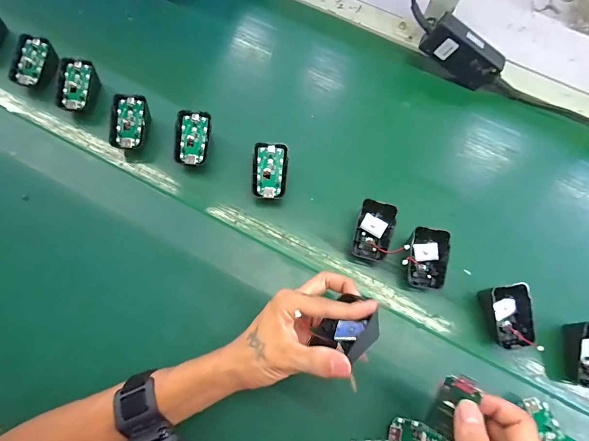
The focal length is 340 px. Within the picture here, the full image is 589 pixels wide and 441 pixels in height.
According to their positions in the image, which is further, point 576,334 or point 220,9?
point 220,9

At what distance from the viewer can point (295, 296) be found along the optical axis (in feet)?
0.994

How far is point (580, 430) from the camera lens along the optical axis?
1.166ft

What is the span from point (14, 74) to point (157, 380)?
1.515 ft

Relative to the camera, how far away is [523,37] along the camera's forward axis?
569 mm

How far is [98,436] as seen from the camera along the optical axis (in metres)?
0.280

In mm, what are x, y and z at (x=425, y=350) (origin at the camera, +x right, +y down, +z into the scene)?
(146, 146, 378)

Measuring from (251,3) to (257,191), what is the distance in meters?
0.503

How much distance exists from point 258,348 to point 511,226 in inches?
20.55

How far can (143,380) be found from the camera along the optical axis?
0.970 feet

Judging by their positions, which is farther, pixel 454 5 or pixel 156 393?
pixel 454 5

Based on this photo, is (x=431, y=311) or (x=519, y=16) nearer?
(x=431, y=311)

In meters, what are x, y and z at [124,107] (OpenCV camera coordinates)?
(-0.220, -0.147, 0.438)

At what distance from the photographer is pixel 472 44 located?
471mm

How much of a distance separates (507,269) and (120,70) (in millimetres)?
758

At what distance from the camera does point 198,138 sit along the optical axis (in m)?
0.434

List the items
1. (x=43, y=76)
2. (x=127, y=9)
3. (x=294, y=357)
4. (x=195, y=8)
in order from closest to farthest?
(x=294, y=357) < (x=43, y=76) < (x=127, y=9) < (x=195, y=8)

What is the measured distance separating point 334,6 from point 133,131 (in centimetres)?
39.3

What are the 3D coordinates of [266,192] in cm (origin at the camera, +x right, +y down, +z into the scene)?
(-3.4, -3.4, 41.5)

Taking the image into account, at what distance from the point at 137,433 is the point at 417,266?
325mm

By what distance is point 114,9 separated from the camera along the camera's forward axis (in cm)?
57.1

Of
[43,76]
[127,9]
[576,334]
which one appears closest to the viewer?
[576,334]

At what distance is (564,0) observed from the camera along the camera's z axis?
0.616 m
